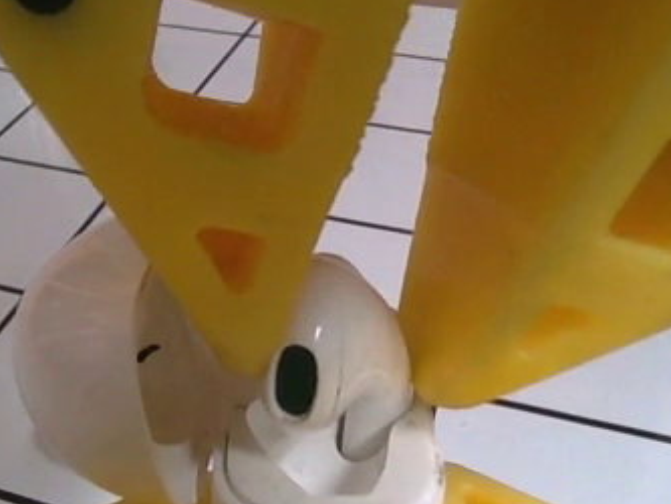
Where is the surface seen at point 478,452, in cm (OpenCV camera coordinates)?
(5.6, 7.9, 32.0)

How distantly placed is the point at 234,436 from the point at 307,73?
3.4 cm

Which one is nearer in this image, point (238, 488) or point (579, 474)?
point (238, 488)

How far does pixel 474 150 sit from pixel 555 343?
0.058 feet

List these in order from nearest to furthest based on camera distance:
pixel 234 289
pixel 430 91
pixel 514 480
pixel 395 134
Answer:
pixel 234 289, pixel 514 480, pixel 395 134, pixel 430 91

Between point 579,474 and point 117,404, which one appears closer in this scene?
point 117,404

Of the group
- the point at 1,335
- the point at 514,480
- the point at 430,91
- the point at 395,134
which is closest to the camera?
the point at 514,480

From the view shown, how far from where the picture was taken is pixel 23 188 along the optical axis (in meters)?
0.45

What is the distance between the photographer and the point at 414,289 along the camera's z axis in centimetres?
7.9

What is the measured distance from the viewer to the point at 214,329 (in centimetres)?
6.3

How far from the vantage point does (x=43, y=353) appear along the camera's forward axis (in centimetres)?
6.7

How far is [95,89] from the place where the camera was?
0.05m

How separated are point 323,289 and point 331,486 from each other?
0.02 metres

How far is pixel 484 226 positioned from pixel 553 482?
268 millimetres

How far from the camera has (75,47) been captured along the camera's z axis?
4.7cm

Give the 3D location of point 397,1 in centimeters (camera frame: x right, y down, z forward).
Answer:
(0.4, -1.5, 4.8)

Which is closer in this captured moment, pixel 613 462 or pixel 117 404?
pixel 117 404

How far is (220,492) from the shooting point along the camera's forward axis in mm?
66

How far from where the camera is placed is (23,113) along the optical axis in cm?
51.3

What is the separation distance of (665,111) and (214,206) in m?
0.03

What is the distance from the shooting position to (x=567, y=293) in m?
0.07

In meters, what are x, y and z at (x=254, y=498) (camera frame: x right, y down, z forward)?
(-0.007, 0.020, 0.064)
